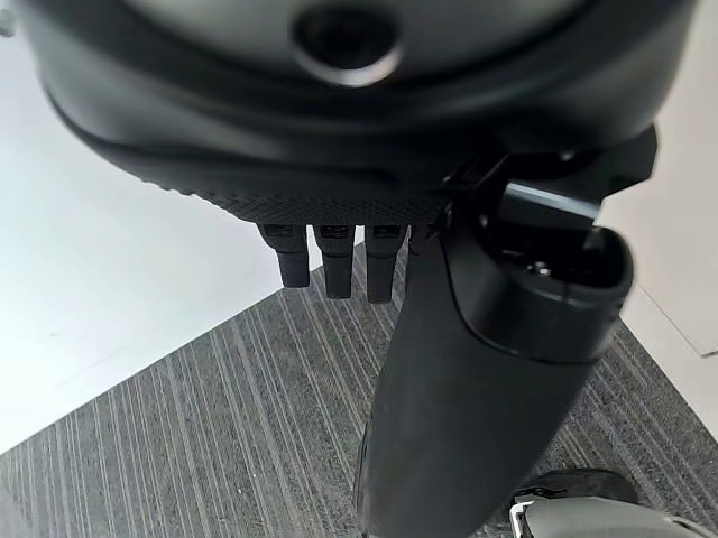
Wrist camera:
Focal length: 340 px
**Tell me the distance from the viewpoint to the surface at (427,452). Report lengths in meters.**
0.080 meters

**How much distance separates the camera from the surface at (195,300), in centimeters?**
54.5 centimeters

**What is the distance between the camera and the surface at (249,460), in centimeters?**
52.7 centimeters

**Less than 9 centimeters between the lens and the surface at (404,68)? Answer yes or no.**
Yes

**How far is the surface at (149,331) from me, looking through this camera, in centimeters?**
55.3 centimeters

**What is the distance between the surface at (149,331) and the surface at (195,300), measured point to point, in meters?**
0.093 meters

